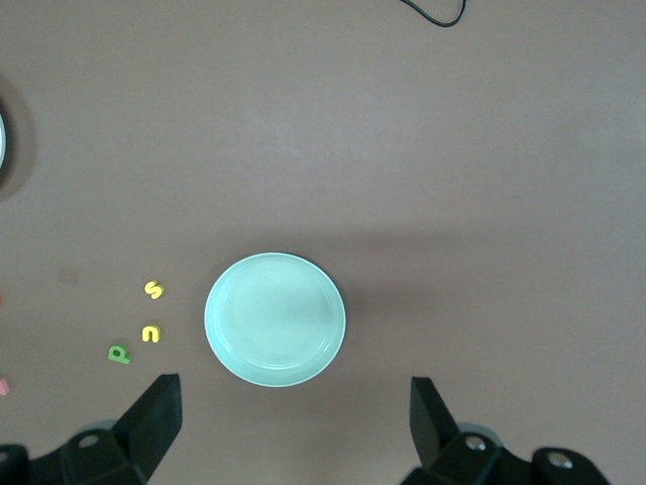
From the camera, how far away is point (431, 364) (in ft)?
1.912

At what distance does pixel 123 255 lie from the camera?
56.4 centimetres

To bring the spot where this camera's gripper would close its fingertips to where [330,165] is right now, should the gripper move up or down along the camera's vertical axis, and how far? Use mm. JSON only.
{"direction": "up", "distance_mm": 168}

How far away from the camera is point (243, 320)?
0.573 metres

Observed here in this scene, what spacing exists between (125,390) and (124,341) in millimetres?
81

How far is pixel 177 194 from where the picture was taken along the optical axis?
549mm

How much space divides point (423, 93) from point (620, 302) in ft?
1.366

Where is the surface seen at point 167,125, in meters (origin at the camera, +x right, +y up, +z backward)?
(-0.218, 0.162, -0.534)

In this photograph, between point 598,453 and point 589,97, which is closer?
point 589,97

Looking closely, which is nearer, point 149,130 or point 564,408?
point 149,130

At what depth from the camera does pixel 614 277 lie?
558mm

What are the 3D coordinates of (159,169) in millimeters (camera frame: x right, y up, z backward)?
(-231, 104, -543)

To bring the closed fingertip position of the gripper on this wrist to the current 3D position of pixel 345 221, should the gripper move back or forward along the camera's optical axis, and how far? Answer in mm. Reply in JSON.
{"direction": "forward", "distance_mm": 388}

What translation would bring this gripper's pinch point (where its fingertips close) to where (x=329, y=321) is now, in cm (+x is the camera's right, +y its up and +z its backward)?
(1.7, -5.2, -40.1)

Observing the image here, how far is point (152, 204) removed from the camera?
55.2 cm

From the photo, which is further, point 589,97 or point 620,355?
point 620,355

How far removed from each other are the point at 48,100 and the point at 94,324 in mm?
324

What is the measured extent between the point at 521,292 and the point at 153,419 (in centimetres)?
55.5

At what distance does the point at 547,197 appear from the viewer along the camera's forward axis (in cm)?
54.2

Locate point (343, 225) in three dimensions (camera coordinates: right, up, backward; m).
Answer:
(0.026, 0.026, -0.552)

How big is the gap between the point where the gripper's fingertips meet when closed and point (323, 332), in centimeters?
41.2

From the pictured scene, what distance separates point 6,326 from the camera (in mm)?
583

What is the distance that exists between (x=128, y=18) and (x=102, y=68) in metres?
0.074

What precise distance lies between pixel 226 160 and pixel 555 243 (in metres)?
0.478

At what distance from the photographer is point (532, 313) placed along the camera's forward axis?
1.864ft
